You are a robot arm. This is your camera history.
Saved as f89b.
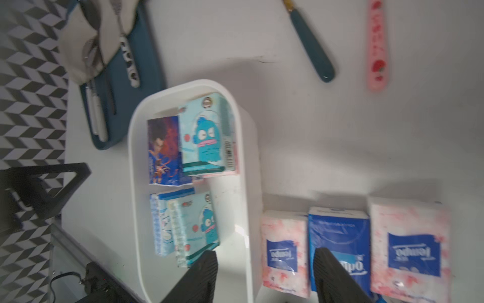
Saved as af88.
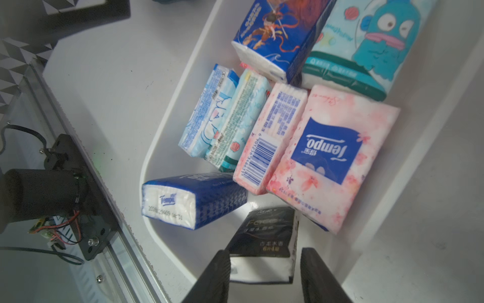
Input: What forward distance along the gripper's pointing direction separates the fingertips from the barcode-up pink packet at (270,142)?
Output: 0.044 m or so.
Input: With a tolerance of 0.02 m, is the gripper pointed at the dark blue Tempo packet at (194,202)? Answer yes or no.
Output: No.
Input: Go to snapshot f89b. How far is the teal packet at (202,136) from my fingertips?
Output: Around 0.114 m to the teal packet at (202,136).
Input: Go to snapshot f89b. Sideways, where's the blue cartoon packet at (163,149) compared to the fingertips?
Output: Roughly 0.104 m left for the blue cartoon packet at (163,149).
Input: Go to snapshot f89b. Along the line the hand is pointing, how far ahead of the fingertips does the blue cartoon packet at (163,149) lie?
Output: Approx. 0.115 m.
